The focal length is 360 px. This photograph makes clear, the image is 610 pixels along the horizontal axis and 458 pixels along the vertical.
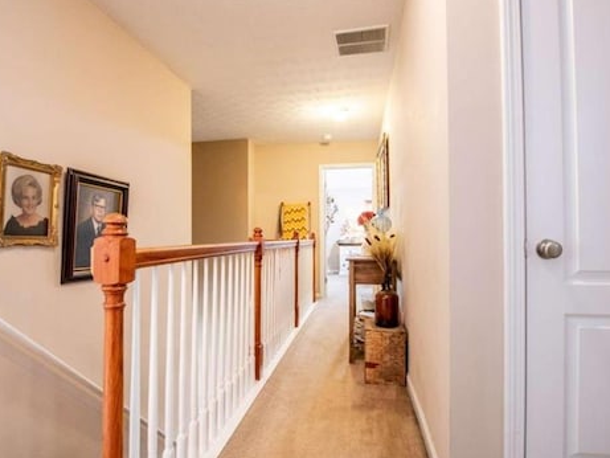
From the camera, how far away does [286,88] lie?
3.92 m

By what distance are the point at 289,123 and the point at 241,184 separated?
4.45 feet

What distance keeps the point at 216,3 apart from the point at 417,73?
4.89ft

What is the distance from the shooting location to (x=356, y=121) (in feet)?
16.6

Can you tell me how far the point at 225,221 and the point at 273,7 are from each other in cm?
378

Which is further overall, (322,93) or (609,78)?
(322,93)

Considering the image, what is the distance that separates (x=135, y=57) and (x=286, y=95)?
67.3 inches

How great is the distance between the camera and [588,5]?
1264mm

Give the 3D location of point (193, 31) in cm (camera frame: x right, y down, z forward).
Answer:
(-89, -158, 282)

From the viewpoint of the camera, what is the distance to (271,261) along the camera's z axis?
2902mm

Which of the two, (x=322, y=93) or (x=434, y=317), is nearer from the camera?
(x=434, y=317)

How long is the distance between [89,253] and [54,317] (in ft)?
1.52

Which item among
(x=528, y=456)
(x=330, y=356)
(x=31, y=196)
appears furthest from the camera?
(x=330, y=356)

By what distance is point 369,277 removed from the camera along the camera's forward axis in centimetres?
301

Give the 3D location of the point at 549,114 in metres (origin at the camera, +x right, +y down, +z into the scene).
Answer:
(0.83, -0.39, 1.27)

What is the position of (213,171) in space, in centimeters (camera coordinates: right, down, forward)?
(-155, -97, 594)

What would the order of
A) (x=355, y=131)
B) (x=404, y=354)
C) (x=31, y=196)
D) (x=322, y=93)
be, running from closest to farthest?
(x=31, y=196) → (x=404, y=354) → (x=322, y=93) → (x=355, y=131)

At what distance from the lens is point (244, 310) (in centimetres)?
225

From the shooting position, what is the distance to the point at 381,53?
324 cm

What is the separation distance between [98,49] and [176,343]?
247 cm

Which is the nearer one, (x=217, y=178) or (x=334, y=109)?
(x=334, y=109)

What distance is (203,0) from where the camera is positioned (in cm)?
244

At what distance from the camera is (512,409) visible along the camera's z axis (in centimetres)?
125
